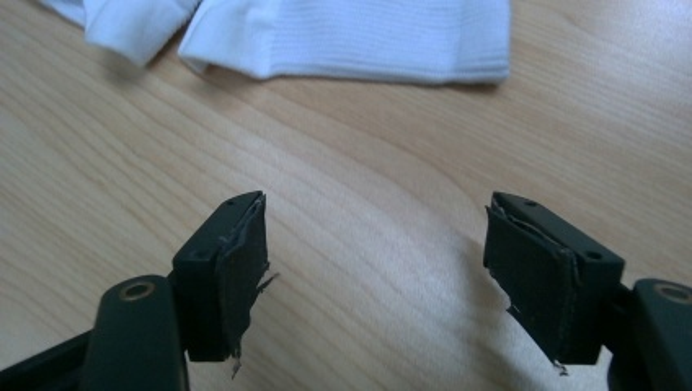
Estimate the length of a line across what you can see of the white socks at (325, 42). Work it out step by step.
Actual size: about 17.5 cm
Endpoints: (90, 42), (508, 42)
Apparent size = 508 - 90 = 418 px
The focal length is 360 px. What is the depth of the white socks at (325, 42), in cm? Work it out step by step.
Distance from the camera = focal length * actual size / apparent size = 360 * 17.5 / 418 = 15.1 cm
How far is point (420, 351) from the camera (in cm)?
10.7
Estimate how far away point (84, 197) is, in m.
0.145
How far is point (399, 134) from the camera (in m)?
0.141
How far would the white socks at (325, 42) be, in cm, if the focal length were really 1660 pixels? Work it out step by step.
Distance from the camera = focal length * actual size / apparent size = 1660 * 17.5 / 418 = 69.5 cm
